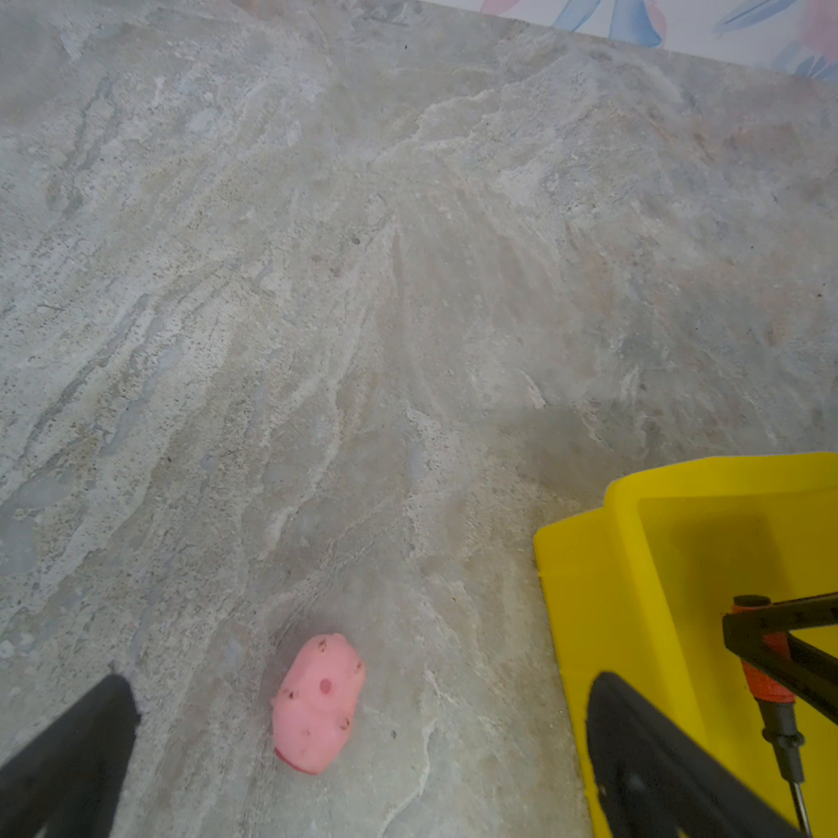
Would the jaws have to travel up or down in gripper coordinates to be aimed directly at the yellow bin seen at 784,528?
Go down.
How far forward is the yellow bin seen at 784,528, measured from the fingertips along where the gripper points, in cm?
About 15.2 centimetres, forward only.
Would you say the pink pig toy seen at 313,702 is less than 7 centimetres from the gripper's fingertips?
No
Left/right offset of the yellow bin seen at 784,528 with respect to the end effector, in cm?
24.5 centimetres to the right, more or less.
